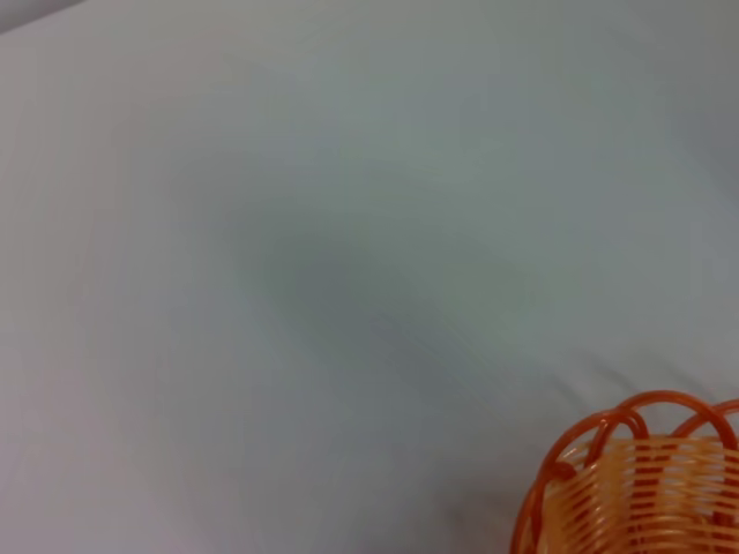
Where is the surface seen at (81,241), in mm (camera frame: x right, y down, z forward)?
(-105, -14, 267)

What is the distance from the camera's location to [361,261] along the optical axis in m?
0.280

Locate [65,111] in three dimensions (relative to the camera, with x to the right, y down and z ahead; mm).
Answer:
(-126, -72, 303)

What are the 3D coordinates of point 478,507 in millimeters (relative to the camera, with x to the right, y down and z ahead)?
(38, 74, 229)

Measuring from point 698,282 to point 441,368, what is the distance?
0.404 feet

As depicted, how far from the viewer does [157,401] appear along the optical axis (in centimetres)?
23.5

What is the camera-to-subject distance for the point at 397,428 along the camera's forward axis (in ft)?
0.791

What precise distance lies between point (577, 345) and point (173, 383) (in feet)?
0.493

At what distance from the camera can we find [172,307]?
0.256 metres

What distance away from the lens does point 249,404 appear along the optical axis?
9.40 inches

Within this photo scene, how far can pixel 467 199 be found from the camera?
307 mm

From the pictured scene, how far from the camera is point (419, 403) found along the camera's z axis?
248 mm

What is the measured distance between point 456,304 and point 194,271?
0.332ft

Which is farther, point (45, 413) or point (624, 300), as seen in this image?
point (624, 300)

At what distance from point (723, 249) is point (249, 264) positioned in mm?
205

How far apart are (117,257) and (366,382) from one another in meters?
0.105

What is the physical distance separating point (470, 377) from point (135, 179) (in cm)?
15.5

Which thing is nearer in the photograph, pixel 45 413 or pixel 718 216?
pixel 45 413

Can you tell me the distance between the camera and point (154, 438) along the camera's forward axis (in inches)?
8.96

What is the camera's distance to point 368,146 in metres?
0.317

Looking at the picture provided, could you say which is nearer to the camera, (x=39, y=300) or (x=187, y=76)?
(x=39, y=300)
